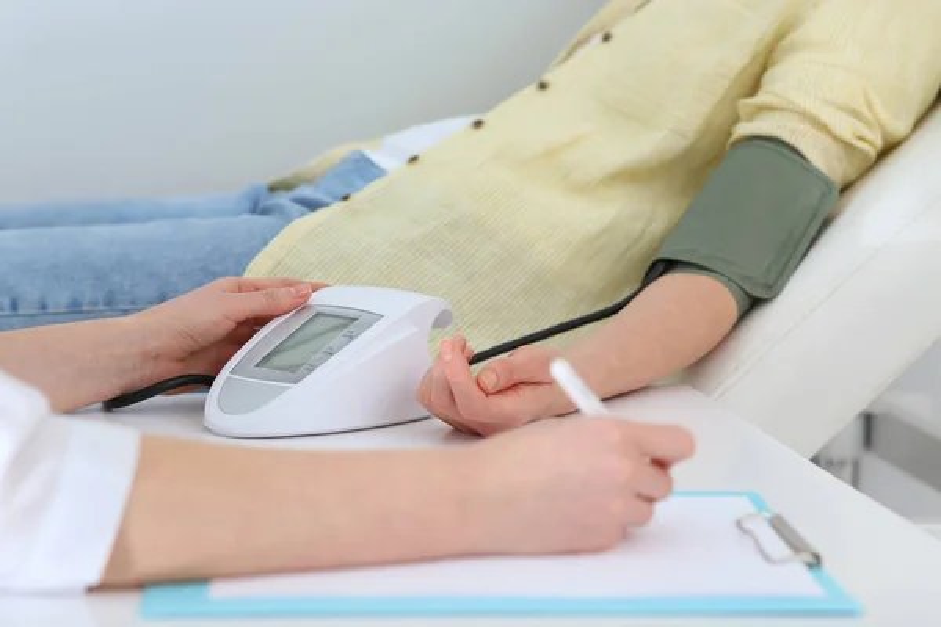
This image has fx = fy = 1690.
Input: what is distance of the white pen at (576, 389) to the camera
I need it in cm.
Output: 80.5 centimeters
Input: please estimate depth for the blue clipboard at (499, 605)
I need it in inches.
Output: 28.1 inches
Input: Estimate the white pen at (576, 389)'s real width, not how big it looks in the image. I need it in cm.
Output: 1.1 centimeters
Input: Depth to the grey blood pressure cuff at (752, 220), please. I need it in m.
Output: 1.223 meters
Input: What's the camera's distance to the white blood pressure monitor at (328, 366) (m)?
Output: 1.038 meters
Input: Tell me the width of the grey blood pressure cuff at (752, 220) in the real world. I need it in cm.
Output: 11.3 centimeters
